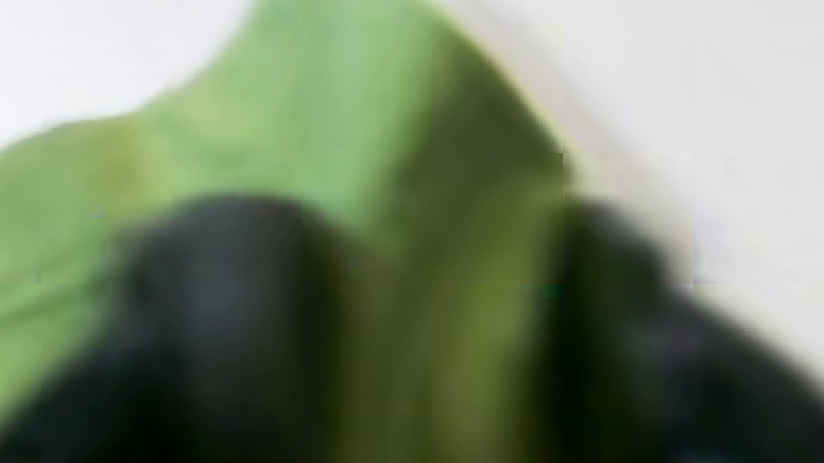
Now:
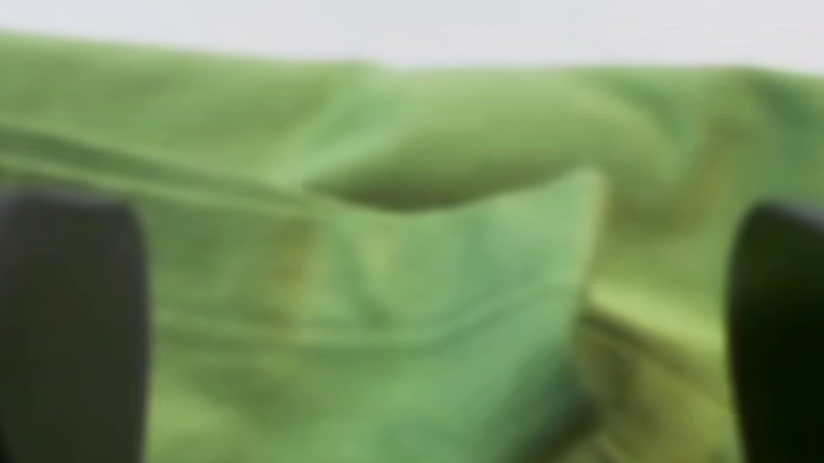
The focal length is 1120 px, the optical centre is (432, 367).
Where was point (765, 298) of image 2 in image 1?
on the gripper
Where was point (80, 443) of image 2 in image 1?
on the gripper
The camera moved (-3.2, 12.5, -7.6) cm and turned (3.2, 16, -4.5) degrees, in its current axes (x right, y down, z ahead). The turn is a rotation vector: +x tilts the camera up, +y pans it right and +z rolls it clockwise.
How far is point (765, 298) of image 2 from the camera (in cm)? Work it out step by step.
Match in image 1: it moves with the camera, so can't triangulate
Depth ≈ 9.5 cm
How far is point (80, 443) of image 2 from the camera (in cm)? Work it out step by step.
Match in image 1: it moves with the camera, so can't triangulate
Depth ≈ 8.8 cm
